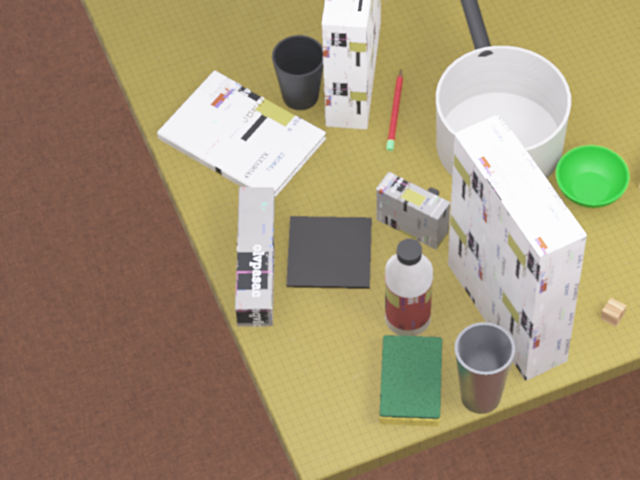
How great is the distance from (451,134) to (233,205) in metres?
0.295

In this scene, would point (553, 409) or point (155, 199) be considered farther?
point (155, 199)

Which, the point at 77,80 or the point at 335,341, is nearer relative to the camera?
the point at 335,341

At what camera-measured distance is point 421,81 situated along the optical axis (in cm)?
271.1

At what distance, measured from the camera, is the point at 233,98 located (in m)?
2.687

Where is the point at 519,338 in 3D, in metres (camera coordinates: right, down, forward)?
(0.236, 0.117, 2.408)

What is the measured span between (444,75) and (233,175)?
30.0cm

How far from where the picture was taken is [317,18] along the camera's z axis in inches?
109.28

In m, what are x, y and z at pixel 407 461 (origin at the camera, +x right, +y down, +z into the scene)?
(0.138, 0.349, 3.203)

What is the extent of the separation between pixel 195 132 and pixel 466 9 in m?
0.388

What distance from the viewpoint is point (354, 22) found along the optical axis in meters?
2.497

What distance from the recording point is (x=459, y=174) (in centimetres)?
236.3

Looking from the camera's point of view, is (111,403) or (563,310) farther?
(111,403)

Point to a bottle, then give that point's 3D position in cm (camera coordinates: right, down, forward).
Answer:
(408, 290), at (10.5, 6.0, 240.5)

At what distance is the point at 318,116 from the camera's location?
2.683 metres

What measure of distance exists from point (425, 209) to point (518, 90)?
266 mm

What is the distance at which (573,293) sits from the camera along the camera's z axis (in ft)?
7.658

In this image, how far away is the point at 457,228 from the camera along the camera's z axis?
8.050 ft
